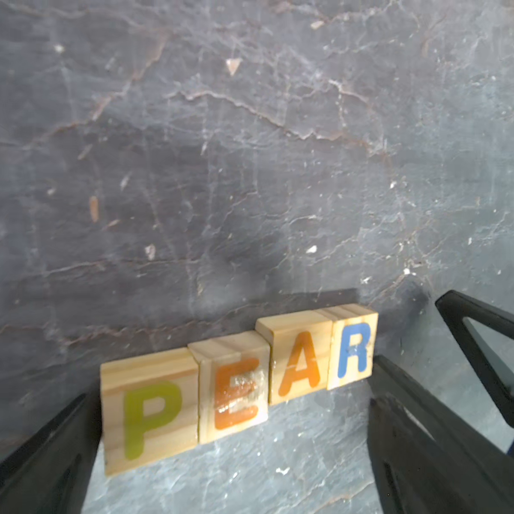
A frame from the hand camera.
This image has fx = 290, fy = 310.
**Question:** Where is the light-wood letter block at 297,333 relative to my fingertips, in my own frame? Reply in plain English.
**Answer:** My fingers reach the light-wood letter block at 297,333 once I move 26 mm to the right, 9 mm up and 25 mm forward.

